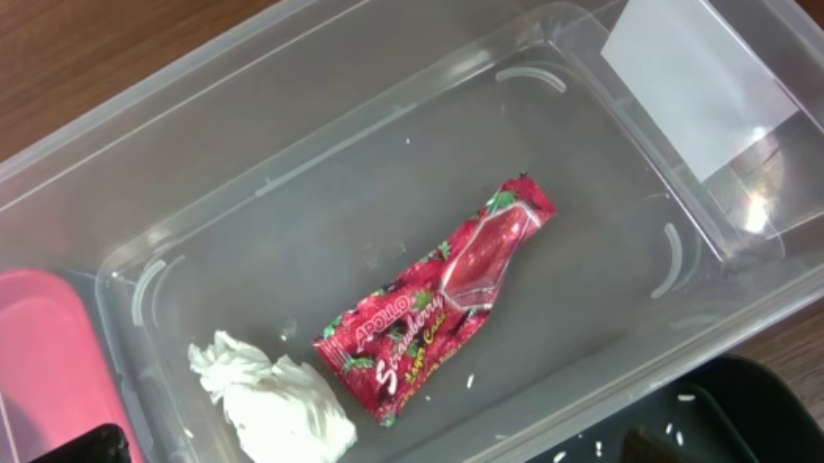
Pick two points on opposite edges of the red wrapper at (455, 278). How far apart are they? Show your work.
Physical size ≈ 13.4 cm
Endpoints: (348, 386), (541, 192)
Size in the image = √((541 − 348)² + (386 − 192)²) = 274 px
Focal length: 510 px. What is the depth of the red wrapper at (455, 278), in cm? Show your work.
Depth = focal length × physical size / size in the image = 510 × 13.4 / 274 = 24.9 cm
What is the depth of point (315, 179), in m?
0.286
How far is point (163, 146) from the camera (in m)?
0.227
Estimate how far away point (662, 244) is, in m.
0.250
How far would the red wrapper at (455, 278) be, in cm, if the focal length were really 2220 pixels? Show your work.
Depth = focal length × physical size / size in the image = 2220 × 13.4 / 274 = 108.6 cm
